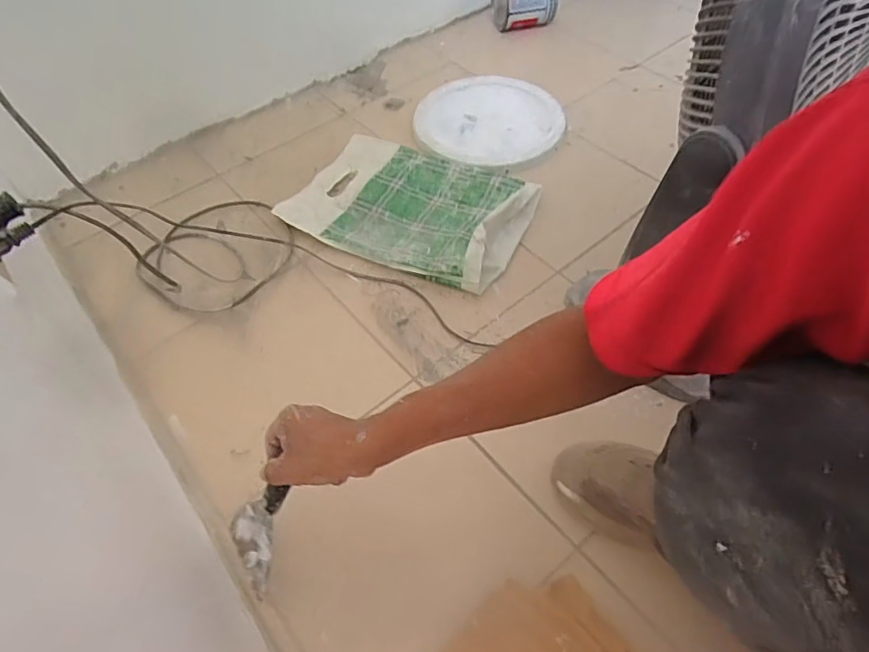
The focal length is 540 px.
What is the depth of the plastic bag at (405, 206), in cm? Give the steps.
Edges: (276, 203), (501, 275)
Physical size ≈ 41.6 cm
Size in pixels = √((501 − 276)² + (275 − 203)²) = 236 px
Distance = focal length × physical size / size in pixels = 540 × 41.6 / 236 = 95.2 cm
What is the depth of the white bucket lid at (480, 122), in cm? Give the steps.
Edges: (415, 109), (564, 132)
Physical size ≈ 30.8 cm
Size in pixels = √((564 − 415)² + (132 − 109)²) = 151 px
Distance = focal length × physical size / size in pixels = 540 × 30.8 / 151 = 110.1 cm
